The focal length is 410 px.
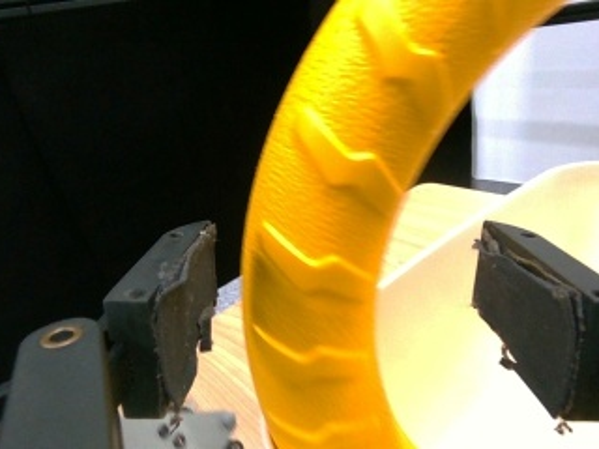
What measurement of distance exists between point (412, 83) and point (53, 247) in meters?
1.14

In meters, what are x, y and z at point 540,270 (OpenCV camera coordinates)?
(0.047, 0.009, 0.078)

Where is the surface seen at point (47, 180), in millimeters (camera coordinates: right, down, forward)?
(-600, -105, 982)

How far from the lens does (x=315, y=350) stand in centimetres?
9.5

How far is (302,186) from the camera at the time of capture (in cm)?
8.7

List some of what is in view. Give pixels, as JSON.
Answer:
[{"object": "ring", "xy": [336, 232]}]

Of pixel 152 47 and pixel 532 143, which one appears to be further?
pixel 532 143

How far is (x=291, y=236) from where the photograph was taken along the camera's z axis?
8.9 centimetres

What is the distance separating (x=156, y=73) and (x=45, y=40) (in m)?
0.25

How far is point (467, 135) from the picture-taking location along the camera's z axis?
62.51 inches

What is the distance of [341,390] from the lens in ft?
0.32

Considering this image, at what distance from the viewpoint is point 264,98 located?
1304 mm

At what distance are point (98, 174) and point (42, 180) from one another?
12.4 cm

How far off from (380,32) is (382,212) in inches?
1.43

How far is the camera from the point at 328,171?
85 mm

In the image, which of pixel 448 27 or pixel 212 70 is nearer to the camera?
pixel 448 27

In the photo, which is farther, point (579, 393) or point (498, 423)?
point (498, 423)

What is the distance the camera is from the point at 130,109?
1055mm
